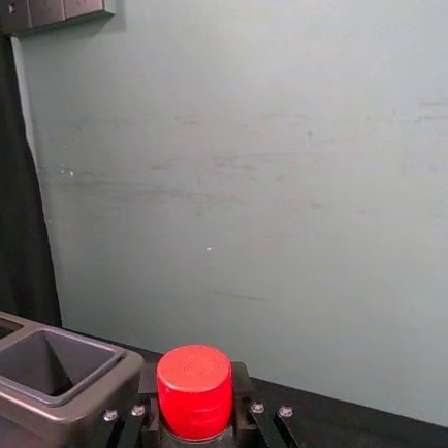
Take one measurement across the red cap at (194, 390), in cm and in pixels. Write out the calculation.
True span ~ 3.0 cm
Opposite edges: (194, 345), (194, 440)
Span in the image = 440 - 345 = 95 px
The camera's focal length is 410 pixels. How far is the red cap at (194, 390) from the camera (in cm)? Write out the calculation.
Distance from the camera = focal length * true span / span in the image = 410 * 3.0 / 95 = 12.9 cm
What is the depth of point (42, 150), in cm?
92.0
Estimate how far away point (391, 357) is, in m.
0.674
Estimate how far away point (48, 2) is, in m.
0.748
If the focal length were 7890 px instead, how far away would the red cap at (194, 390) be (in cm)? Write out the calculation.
Distance from the camera = focal length * true span / span in the image = 7890 * 3.0 / 95 = 249.2 cm
